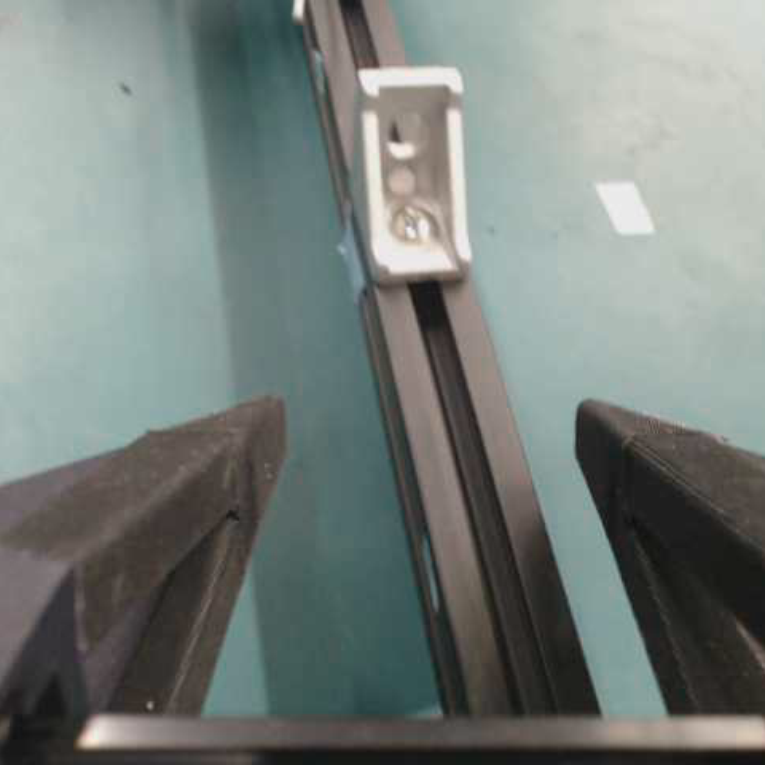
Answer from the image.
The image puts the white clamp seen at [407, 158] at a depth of 19.7 cm.
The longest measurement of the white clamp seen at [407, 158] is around 3.8 cm.
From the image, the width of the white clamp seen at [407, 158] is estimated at 2.1 cm.
